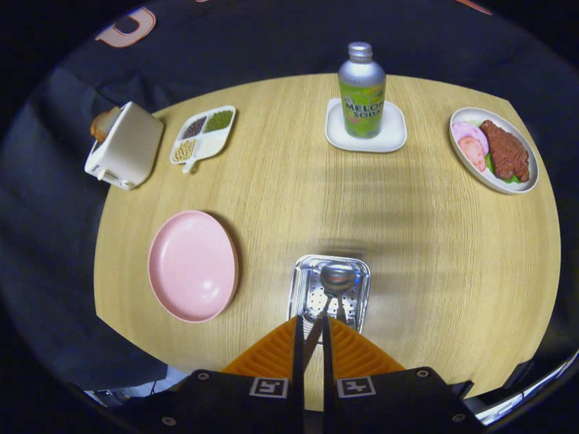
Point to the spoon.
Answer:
(336,279)

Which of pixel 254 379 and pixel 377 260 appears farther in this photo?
pixel 377 260

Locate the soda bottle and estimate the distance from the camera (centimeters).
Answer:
(362, 90), 21.6 centimeters

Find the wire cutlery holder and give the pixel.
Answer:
(299, 286)

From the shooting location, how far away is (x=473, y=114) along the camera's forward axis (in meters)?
0.27

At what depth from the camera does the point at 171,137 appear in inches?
19.57

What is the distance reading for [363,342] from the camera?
9.5cm

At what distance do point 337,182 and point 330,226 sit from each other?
0.08 metres

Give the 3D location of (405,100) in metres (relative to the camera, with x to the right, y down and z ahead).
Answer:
(0.216, -0.269, 0.336)

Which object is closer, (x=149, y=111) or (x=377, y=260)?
(x=377, y=260)

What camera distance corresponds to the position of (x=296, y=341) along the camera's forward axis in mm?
103

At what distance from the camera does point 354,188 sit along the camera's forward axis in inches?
12.45

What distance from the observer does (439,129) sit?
0.30 metres

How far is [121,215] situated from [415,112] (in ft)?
2.38

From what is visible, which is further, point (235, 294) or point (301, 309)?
point (235, 294)

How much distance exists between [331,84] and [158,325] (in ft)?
2.30

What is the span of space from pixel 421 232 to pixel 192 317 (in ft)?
1.28

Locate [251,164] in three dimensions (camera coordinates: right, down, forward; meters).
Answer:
(-0.069, -0.106, 0.384)

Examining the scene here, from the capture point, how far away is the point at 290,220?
331 millimetres

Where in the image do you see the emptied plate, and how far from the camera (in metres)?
(192, 265), 0.352 metres

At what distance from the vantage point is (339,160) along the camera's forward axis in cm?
33.7
